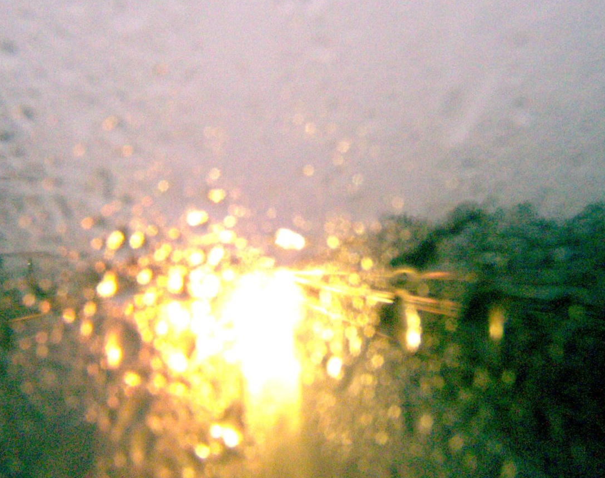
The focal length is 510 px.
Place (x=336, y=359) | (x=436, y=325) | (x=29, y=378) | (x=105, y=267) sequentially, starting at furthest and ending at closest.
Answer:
(x=105, y=267) → (x=436, y=325) → (x=336, y=359) → (x=29, y=378)

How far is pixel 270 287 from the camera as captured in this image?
1095 inches

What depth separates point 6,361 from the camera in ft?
31.3

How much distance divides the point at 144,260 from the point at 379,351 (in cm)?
5691

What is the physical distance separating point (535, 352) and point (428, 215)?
6028cm

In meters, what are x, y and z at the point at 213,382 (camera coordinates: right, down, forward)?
(-1.39, 2.20, 7.47)

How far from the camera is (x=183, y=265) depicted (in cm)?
7054

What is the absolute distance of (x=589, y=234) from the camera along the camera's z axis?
68.4 m

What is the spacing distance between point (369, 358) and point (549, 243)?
55.0 meters

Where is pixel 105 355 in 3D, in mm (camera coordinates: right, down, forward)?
(-4131, 2420, 9938)

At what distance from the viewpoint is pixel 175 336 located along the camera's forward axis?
42.2 ft

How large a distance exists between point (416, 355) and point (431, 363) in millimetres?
382

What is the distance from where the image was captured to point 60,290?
82.6 ft

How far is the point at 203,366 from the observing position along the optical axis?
28.3ft

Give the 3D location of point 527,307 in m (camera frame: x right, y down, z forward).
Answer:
(3.63, 1.16, 8.72)

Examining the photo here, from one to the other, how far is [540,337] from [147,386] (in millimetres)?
5485

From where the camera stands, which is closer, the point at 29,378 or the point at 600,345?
the point at 600,345

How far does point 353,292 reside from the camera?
18.9 metres

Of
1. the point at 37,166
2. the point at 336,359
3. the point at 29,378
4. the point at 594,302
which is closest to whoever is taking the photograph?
the point at 594,302

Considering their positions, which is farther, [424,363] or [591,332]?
[424,363]

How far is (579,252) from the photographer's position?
190 ft

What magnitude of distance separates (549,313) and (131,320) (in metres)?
13.6

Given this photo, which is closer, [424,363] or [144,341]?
[424,363]
